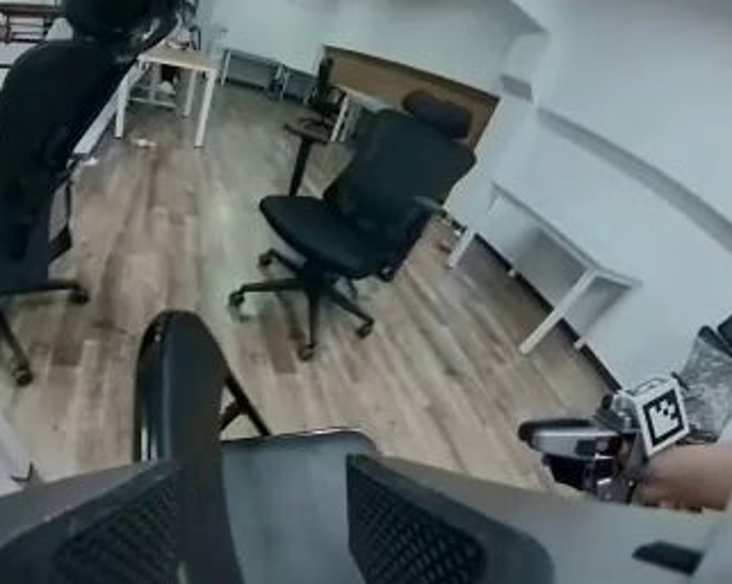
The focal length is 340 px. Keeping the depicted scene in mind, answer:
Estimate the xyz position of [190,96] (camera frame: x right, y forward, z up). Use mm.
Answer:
(-1934, 3348, 2348)

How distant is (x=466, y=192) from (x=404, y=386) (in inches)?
110.50

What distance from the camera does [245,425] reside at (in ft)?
3.329

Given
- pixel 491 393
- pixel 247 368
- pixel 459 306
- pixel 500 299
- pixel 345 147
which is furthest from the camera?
pixel 345 147

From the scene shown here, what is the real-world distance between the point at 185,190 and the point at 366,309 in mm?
1381

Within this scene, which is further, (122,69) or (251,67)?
(251,67)

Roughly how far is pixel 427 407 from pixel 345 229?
839 mm

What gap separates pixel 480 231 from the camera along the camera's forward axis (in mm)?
3745

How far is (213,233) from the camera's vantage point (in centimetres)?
174.0

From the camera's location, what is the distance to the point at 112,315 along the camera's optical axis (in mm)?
1032

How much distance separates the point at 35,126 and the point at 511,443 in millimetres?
2010

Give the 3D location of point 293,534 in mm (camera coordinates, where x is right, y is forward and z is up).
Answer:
(-102, 507, -417)

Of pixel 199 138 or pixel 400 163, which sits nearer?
pixel 400 163

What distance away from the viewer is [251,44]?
5248mm

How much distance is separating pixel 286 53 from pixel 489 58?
12.864 ft

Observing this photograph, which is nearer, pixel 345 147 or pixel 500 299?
pixel 500 299

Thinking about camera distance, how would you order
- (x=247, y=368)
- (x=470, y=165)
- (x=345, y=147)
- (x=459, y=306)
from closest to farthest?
(x=247, y=368)
(x=470, y=165)
(x=459, y=306)
(x=345, y=147)

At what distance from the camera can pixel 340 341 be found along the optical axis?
5.117 feet

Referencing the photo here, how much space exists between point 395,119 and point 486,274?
6.132 ft

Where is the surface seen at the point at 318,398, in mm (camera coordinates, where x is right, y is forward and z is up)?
(-168, 1252, -399)

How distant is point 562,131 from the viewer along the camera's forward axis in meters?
2.946

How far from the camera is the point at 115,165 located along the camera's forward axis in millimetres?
1832

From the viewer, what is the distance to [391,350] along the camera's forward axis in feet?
5.516
